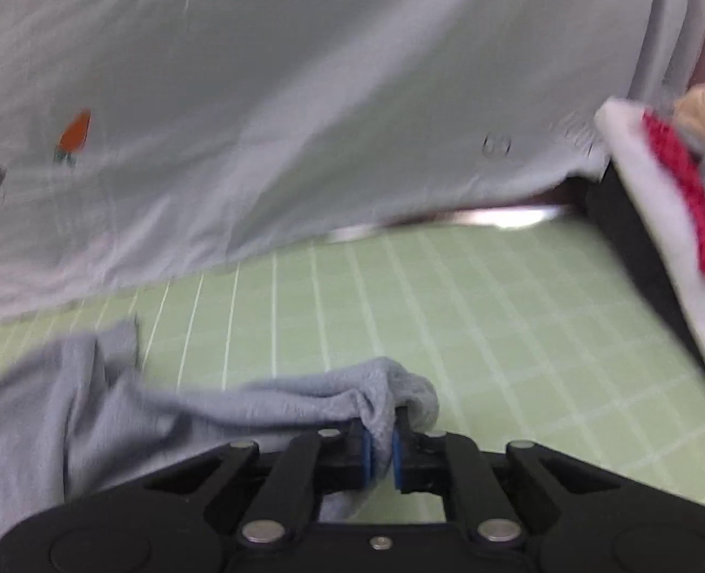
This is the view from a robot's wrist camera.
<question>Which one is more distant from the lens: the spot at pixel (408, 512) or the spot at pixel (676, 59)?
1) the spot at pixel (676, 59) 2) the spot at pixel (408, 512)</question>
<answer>1) the spot at pixel (676, 59)</answer>
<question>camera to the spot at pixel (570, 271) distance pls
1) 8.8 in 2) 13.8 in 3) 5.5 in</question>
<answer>2) 13.8 in</answer>
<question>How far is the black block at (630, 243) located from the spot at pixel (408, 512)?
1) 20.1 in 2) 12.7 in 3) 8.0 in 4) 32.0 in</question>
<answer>2) 12.7 in</answer>
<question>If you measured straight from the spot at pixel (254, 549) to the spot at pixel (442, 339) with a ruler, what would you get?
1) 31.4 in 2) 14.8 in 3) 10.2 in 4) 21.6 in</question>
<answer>3) 10.2 in</answer>
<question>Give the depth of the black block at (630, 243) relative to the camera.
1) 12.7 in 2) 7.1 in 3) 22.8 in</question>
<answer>1) 12.7 in</answer>
